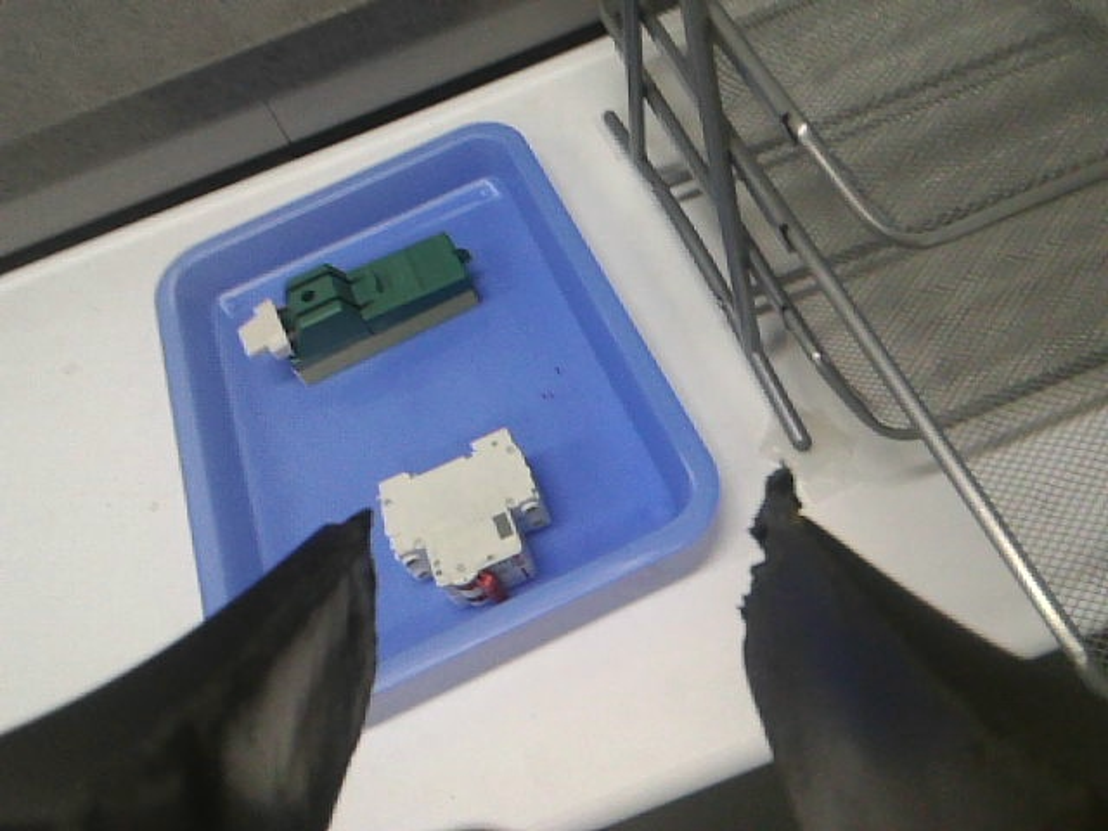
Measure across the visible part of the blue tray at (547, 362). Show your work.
Real span ≈ 26.2 cm
Edges: (190, 515), (631, 322)
Span in pixels = √((631 − 190)² + (515 − 322)²) = 481 px
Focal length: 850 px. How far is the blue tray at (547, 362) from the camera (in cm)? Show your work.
Depth = focal length × real span / span in pixels = 850 × 26.2 / 481 = 46.3 cm
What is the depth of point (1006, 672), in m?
0.075
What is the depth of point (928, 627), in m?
0.082
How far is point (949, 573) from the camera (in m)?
0.401
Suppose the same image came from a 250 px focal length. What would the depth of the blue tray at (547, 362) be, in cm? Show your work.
Depth = focal length × real span / span in pixels = 250 × 26.2 / 481 = 13.6 cm
